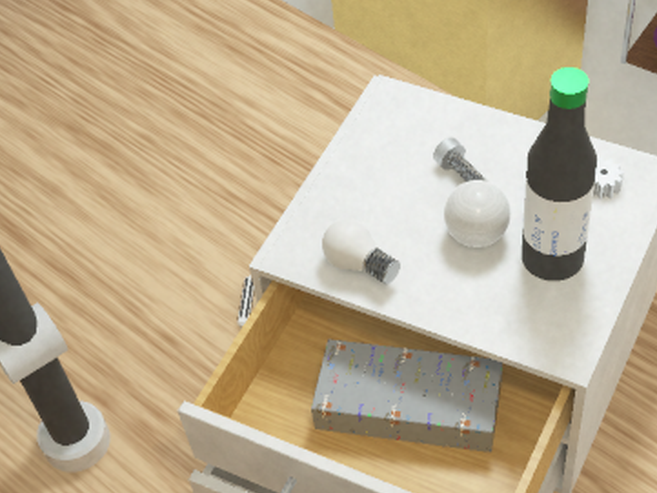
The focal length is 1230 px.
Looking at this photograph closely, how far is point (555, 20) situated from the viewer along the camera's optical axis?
8.701 ft

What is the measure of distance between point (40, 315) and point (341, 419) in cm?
29.9

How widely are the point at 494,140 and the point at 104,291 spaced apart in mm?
503

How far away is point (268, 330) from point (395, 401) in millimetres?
155

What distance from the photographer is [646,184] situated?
1208 millimetres

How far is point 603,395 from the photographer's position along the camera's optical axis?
4.010 feet

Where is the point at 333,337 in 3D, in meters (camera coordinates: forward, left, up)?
(1.249, -0.006, -0.093)

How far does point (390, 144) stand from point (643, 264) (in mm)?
286

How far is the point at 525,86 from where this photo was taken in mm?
2699

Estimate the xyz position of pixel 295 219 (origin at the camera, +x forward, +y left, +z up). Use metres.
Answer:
(1.220, 0.032, 0.027)

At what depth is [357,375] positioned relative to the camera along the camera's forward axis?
1171 mm

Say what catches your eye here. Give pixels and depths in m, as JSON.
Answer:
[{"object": "gear", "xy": [606, 179], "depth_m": 1.191}, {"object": "ball", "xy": [477, 213], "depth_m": 1.131}, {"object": "bottle", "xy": [559, 182], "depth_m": 1.037}, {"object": "box", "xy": [408, 395], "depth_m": 1.152}]

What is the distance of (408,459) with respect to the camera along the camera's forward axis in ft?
3.79

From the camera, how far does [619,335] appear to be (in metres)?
1.18

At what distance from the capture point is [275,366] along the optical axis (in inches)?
48.56
